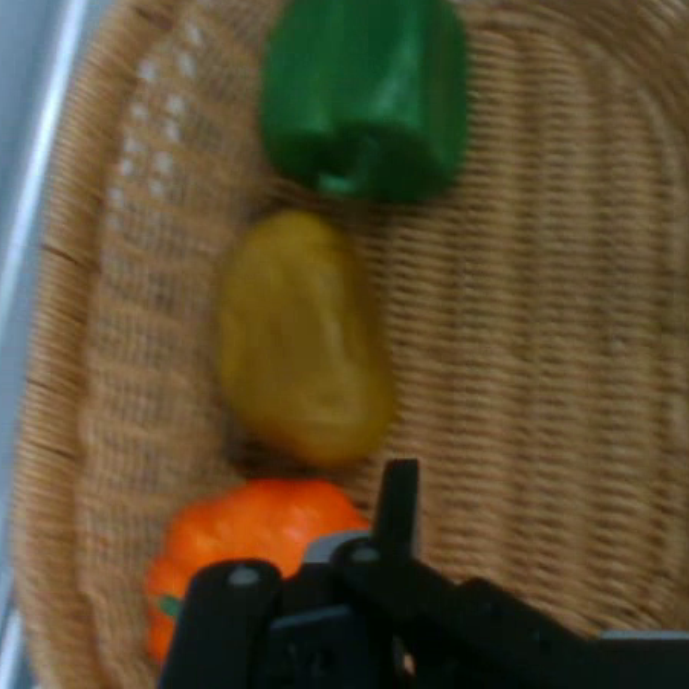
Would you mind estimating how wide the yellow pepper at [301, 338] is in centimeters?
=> 5.9 cm
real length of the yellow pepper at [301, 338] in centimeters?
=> 9.4 cm
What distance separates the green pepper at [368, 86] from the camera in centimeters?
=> 31.4 cm
